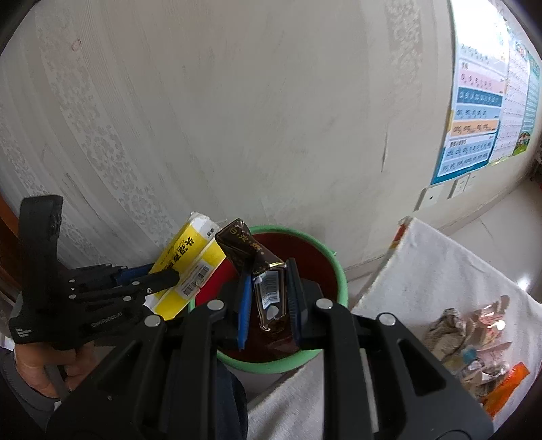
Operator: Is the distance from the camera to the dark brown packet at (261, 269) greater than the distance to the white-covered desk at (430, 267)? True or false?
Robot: false
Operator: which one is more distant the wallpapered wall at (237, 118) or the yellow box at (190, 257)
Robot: Ranking the wallpapered wall at (237, 118) and the yellow box at (190, 257) by depth, the farther comes out as the wallpapered wall.
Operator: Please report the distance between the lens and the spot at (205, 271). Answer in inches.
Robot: The distance from the camera to the spot at (205, 271) comes out to 8.0 in.
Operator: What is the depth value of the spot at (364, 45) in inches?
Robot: In this image, the depth of the spot at (364, 45) is roughly 8.1 in.
